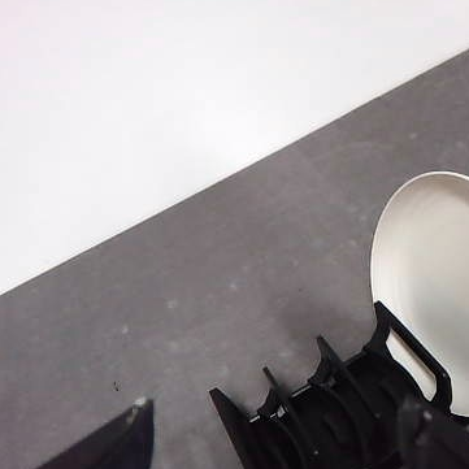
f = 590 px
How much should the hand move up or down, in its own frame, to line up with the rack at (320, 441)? down by 23.4 cm
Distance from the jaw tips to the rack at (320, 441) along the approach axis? 33.7 cm
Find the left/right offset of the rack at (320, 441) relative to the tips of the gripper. right by 3.9 cm
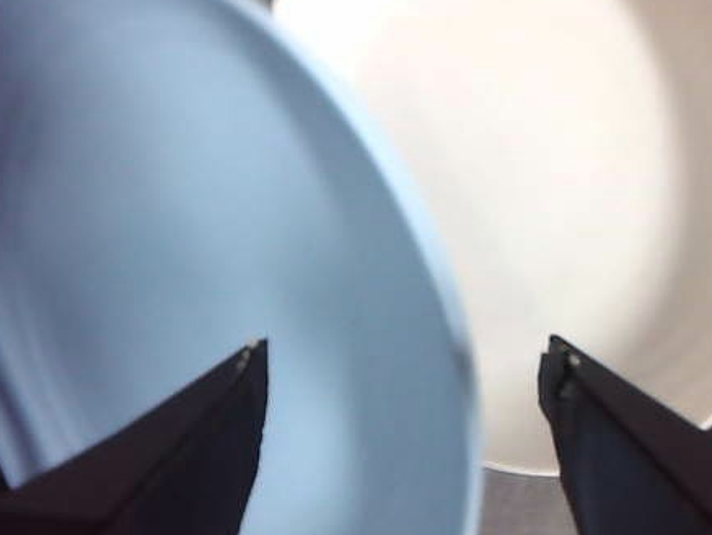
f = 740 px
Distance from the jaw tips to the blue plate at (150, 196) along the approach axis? 8.4 cm
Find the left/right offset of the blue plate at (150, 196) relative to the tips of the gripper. left by 7.2 cm
